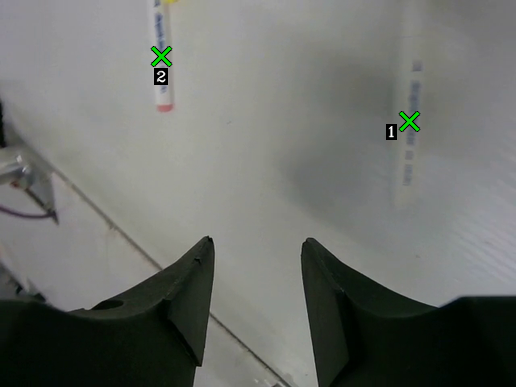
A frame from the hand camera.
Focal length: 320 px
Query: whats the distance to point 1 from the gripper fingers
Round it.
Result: 10 cm, roughly.
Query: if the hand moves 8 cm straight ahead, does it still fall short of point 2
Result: Yes.
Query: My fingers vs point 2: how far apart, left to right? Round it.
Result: I'd say 8 cm to the left.
